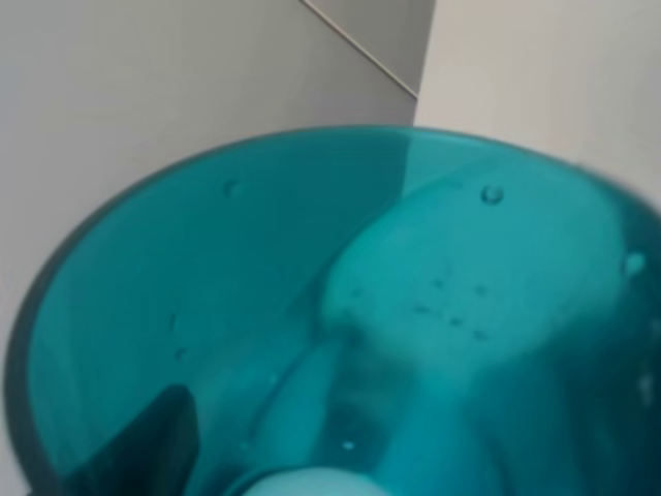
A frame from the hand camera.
**Question:** If you measured straight from the spot at pixel (105, 44) to the spot at pixel (148, 26) with a ruler, what would you get? Round it.
**Answer:** 1 inch.

**Question:** Checking: how far is the spot at pixel (105, 44) from my camera right now? Round it.
**Answer:** 14 inches.

**Question:** Check whether the distance from the camera to the spot at pixel (470, 96) exceeds 7 inches. (Y/N)
**Answer:** Y.

**Question:** Please estimate how far the spot at pixel (403, 18) lies from the spot at pixel (470, 96). Round it.
**Answer:** 5 inches.

**Question:** I'd like to know the distance between the spot at pixel (562, 81) and the spot at pixel (279, 100). Round it.
**Answer:** 7 inches.

**Question:** How far back from the lens is the spot at pixel (34, 61)? Round it.
**Answer:** 13 inches.

**Question:** Along the viewing direction, how far away is the spot at pixel (279, 100)? Round it.
**Answer:** 16 inches.

**Question:** How much further from the camera does the spot at pixel (403, 18) appear to be than the spot at pixel (148, 26)? Round it.
**Answer:** 5 inches.

